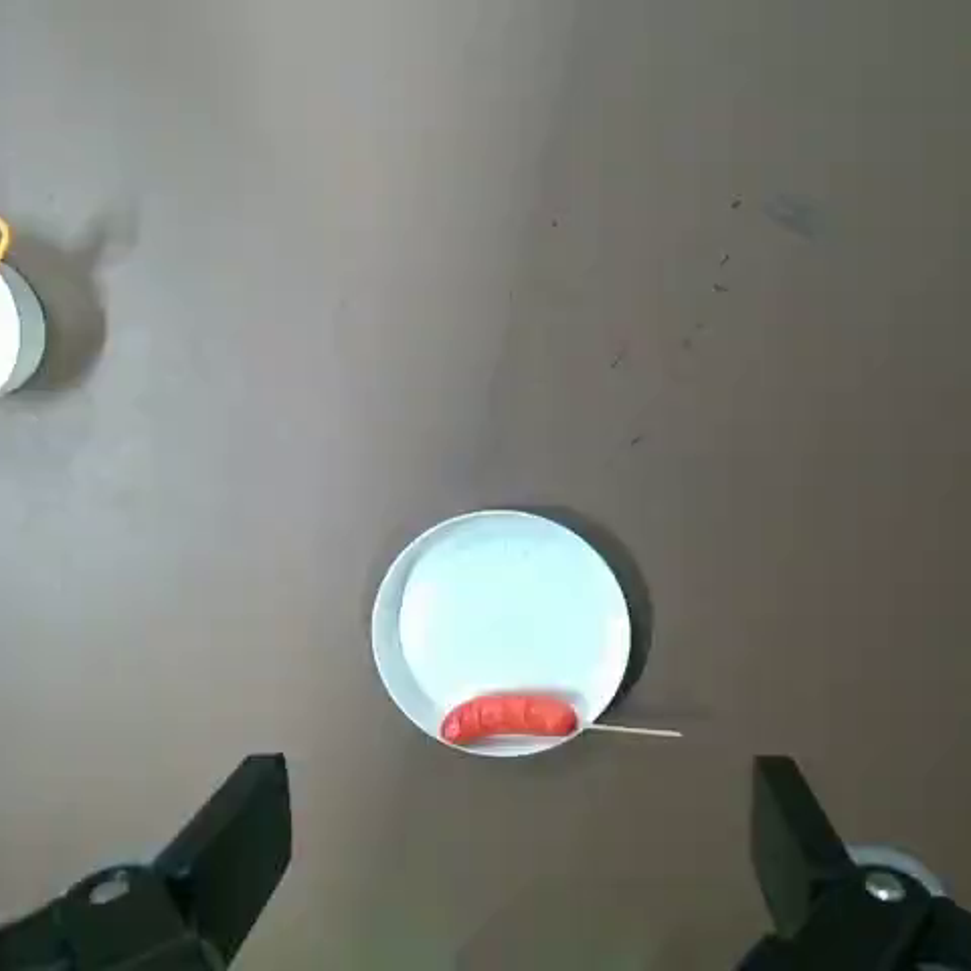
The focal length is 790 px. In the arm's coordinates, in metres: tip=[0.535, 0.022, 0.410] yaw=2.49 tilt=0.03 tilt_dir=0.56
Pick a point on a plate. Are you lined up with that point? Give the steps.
Plate: pixel (496, 601)
Going straight down, the gripper lands at: (565, 484)
Error right in the image ≈ -0.050 m
Error up in the image ≈ -0.085 m
Image right, in the arm's axes = (cos(yaw), sin(yaw)) = (cos(2.49), sin(2.49)) = (-0.795, 0.606)
Image up, in the arm's axes = (-sin(yaw), cos(yaw)) = (-0.606, -0.795)
Move = error right × image right + error up × image up = -0.050 × (-0.795, 0.606) + (-0.085) × (-0.606, -0.795) = (0.091, 0.037) m
Target = tip + move = (0.535, 0.022) + (0.091, 0.037) = (0.626, 0.059) m
Length of the move = √(0.091² + 0.037²) = 0.098 m
Lined up (within 0.02 m)? 0.098 ≥ 0.02, so no
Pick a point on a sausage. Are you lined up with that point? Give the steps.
Sausage: pixel (488, 717)
Going straight down, the gripper lands at: (565, 484)
Error right in the image ≈ -0.056 m
Error up in the image ≈ -0.164 m
Image right, in the arm's axes = (cos(yaw), sin(yaw)) = (cos(2.49), sin(2.49)) = (-0.795, 0.606)
Image up, in the arm's axes = (-sin(yaw), cos(yaw)) = (-0.606, -0.795)
Move = error right × image right + error up × image up = -0.056 × (-0.795, 0.606) + (-0.164) × (-0.606, -0.795) = (0.144, 0.096) m
Target = tip + move = (0.535, 0.022) + (0.144, 0.096) = (0.679, 0.118) m
Length of the move = √(0.144² + 0.096²) = 0.173 m
Lined up (within 0.02 m)? 0.173 ≥ 0.02, so no
